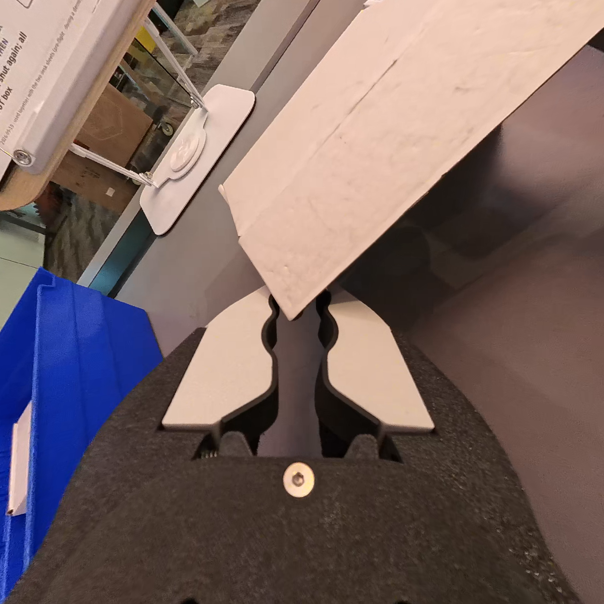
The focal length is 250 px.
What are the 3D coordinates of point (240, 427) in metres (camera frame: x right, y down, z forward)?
(-0.016, 0.033, 0.067)

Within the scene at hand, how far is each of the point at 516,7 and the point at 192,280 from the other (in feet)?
0.934

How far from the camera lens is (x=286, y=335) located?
19.1 cm

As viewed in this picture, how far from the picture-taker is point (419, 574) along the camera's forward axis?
3.9 cm

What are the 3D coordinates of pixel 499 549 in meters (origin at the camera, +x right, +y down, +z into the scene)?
(0.032, 0.040, 0.041)

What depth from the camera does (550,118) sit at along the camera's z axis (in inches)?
5.39

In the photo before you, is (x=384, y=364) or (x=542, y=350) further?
(x=542, y=350)

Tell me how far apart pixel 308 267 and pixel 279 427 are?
12.2 cm

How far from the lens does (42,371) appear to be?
0.532 feet

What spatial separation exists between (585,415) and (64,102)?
0.400m

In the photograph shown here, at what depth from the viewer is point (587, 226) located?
11.6 cm

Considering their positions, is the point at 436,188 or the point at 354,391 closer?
the point at 354,391

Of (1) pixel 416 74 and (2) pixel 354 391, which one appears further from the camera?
(1) pixel 416 74

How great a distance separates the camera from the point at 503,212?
0.447 feet

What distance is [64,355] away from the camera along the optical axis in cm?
18.2

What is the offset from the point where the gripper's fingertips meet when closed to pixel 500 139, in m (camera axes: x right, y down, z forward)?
(0.117, -0.086, 0.004)

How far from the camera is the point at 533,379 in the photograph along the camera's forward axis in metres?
0.112

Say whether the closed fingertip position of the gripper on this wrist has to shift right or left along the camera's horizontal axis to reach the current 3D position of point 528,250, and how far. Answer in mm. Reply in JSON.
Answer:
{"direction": "right", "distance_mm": 113}

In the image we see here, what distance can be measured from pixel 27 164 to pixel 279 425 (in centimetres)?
31.3

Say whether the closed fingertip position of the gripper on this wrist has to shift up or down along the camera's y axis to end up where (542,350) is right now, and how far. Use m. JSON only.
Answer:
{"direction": "down", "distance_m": 0.030}

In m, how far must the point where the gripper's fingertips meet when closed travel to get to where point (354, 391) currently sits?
0.081

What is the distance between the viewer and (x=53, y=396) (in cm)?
15.5

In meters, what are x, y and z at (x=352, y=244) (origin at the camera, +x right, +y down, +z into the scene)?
(0.019, -0.022, 0.095)

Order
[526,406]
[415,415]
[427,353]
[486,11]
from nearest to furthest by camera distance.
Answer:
[415,415], [486,11], [526,406], [427,353]

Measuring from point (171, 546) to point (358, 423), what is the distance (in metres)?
0.044

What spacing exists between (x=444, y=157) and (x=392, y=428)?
8.7cm

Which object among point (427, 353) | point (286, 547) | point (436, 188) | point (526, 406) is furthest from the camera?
point (436, 188)
